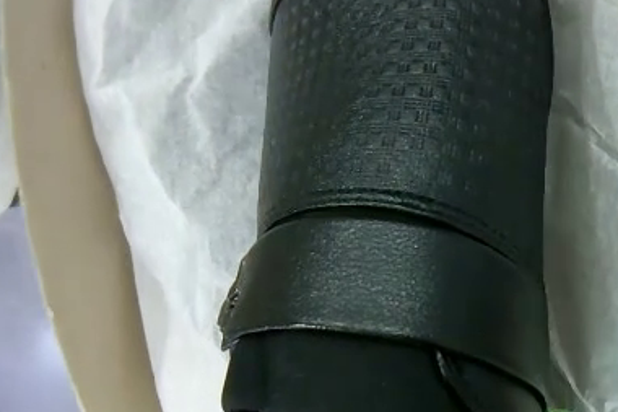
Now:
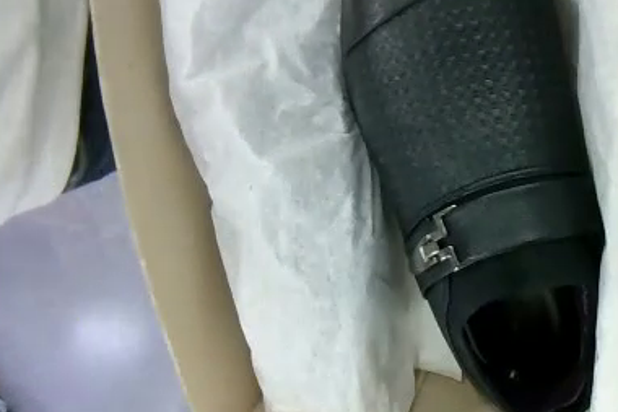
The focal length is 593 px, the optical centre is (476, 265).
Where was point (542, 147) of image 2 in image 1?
moved
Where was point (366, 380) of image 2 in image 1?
out of view
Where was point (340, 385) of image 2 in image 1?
out of view
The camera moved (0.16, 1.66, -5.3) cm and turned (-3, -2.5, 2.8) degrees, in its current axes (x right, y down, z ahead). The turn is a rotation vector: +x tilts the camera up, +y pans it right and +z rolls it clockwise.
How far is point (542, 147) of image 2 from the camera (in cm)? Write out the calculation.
In image 1: it moved, so can't triangulate
Depth by eye ≈ 17.1 cm
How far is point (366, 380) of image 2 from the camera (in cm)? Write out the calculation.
In image 1: out of view, so can't triangulate
Depth by eye ≈ 25.8 cm
